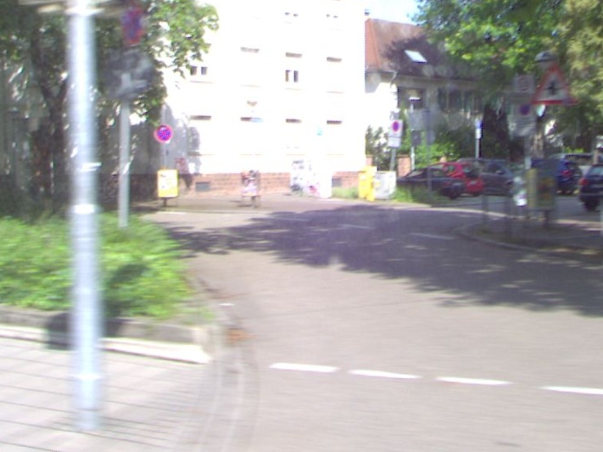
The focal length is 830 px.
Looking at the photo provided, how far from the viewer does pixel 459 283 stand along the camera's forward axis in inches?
415

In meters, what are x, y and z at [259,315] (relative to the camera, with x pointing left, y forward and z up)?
(0.44, 8.84, -0.90)

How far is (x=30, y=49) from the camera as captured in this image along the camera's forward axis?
99.5 feet

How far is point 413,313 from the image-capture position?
864 cm

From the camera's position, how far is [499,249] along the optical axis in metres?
15.0

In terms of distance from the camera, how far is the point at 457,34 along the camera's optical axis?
4539 cm

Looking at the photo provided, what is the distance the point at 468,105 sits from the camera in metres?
55.3

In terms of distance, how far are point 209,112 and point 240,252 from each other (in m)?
22.2

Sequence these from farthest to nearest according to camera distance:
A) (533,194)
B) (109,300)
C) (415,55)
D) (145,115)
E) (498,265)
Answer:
1. (415,55)
2. (145,115)
3. (533,194)
4. (498,265)
5. (109,300)

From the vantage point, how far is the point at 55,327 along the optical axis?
7.55 m

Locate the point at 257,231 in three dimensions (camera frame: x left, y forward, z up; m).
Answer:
(1.00, 18.92, -0.12)

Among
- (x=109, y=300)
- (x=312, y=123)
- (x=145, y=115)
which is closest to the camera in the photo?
(x=109, y=300)

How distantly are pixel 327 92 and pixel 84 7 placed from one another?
119 feet

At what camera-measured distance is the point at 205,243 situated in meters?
16.5

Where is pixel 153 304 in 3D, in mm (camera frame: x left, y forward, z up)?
(1328, 7484, -672)

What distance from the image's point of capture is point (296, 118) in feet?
130

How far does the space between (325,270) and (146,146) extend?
24153 mm

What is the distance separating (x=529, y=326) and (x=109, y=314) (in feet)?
12.7

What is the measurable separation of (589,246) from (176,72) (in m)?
19.7

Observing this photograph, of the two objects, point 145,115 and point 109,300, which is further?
point 145,115

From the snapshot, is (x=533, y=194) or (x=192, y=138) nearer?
(x=533, y=194)

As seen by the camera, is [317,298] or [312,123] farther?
[312,123]

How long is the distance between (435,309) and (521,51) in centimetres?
3580
